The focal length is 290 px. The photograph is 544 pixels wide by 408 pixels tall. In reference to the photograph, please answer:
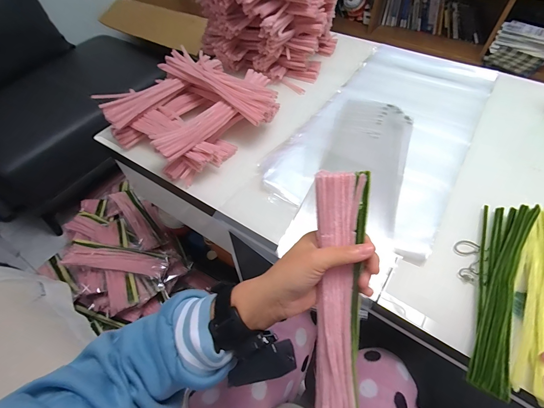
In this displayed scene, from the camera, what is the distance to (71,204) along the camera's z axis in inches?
43.41

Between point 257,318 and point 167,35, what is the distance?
4.651 ft

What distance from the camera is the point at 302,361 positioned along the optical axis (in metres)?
0.480

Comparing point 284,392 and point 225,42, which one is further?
point 225,42

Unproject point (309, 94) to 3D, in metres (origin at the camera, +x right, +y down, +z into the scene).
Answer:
(0.106, -0.307, 0.798)

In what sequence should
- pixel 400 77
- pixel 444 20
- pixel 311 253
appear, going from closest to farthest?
pixel 311 253
pixel 400 77
pixel 444 20

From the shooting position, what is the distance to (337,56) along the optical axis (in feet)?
2.891

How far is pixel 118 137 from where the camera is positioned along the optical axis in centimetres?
60.8

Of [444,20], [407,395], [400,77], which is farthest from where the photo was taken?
[444,20]

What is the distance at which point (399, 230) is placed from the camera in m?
0.472

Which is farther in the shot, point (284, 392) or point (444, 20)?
point (444, 20)

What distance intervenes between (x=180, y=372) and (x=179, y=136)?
1.326 ft

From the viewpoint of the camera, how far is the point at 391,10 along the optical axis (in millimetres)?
2162

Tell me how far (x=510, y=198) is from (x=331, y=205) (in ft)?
1.439

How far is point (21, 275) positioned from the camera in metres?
0.675

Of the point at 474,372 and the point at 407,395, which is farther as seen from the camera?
the point at 407,395

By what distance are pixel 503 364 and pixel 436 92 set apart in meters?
0.583

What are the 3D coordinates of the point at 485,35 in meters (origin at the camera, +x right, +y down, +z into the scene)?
(1.445, -1.137, 1.929)

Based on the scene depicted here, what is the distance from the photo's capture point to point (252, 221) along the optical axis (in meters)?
0.652

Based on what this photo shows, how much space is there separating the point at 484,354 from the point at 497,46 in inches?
80.61

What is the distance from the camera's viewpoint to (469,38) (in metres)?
1.975

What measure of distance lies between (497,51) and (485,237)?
1.823 metres

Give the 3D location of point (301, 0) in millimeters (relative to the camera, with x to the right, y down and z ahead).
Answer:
(67, -471, 661)
